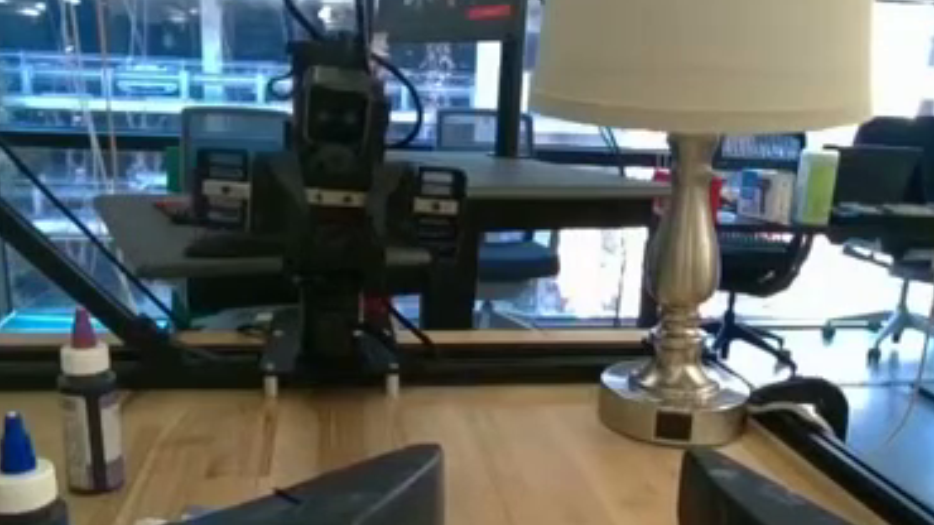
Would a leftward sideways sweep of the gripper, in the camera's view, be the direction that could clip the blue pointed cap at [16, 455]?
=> Yes.
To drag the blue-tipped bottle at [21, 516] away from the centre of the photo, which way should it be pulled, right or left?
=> Left.
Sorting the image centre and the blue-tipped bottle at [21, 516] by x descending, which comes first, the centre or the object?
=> The centre.
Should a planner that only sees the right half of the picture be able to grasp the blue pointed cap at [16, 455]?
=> No.
